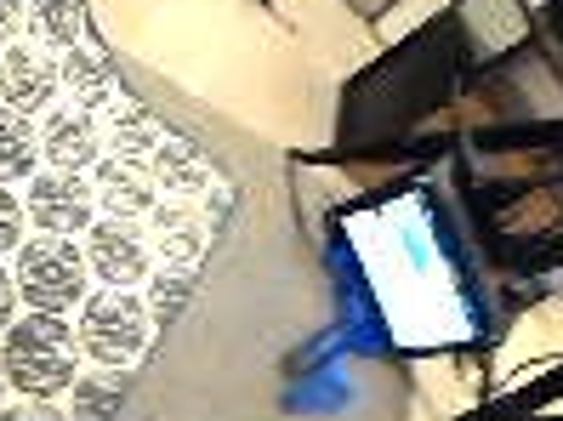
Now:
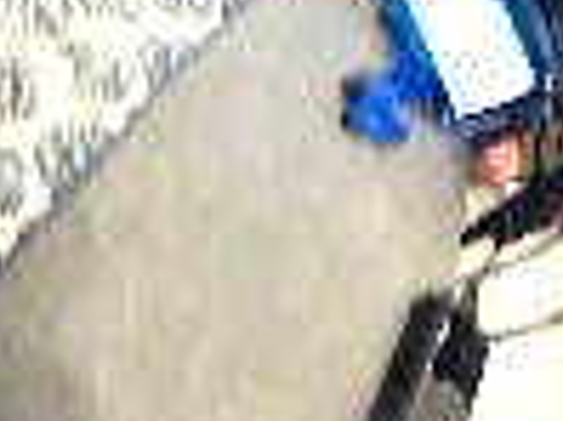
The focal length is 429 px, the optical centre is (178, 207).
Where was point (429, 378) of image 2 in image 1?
out of view
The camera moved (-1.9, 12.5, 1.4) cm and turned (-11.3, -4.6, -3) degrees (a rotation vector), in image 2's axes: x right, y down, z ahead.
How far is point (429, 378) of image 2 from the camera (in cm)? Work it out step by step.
Same point in image 1: out of view, so can't triangulate
Depth ≈ 21.0 cm
